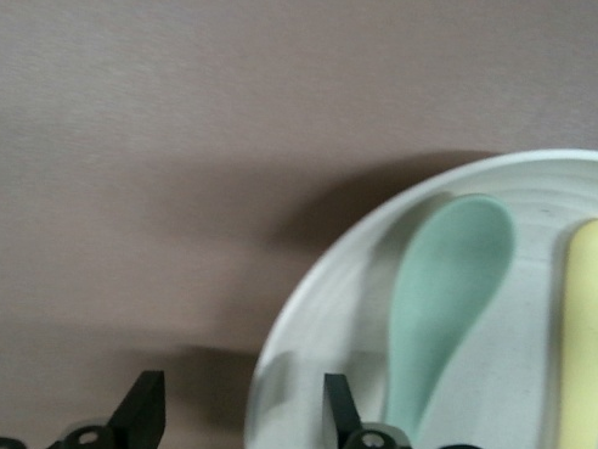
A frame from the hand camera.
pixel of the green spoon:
(446,298)
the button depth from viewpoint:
not found
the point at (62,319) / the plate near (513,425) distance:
18.2 cm
